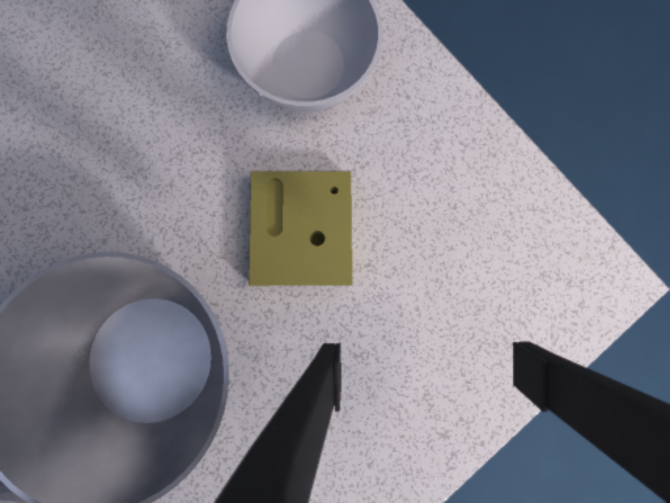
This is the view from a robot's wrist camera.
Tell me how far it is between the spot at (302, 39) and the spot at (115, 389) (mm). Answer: 292
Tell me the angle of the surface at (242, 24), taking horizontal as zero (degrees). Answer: 70
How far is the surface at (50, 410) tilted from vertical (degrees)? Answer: 27
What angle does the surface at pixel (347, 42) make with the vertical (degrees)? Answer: 49
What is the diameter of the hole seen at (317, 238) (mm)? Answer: 11
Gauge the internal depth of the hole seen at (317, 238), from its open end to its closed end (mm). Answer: 15
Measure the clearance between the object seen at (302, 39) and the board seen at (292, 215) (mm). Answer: 41
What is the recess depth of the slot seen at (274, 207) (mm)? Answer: 4
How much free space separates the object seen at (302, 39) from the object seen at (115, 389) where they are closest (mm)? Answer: 126
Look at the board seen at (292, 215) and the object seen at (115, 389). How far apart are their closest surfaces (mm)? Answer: 31
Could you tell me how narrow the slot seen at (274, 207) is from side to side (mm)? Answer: 11
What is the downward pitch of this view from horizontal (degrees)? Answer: 84
